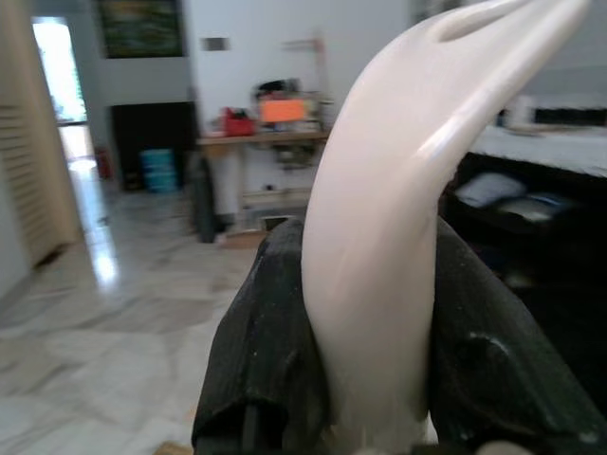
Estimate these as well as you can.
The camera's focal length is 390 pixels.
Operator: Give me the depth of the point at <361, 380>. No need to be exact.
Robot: ~61 mm
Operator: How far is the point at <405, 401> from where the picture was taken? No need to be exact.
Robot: ~63 mm
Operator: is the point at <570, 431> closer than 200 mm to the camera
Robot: yes
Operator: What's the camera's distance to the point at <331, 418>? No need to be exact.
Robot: ~65 mm
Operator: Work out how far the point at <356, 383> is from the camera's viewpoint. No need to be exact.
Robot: ~62 mm
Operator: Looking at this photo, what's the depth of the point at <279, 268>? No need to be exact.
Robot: ~69 mm
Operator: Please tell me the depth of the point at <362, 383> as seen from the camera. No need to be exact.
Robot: ~62 mm
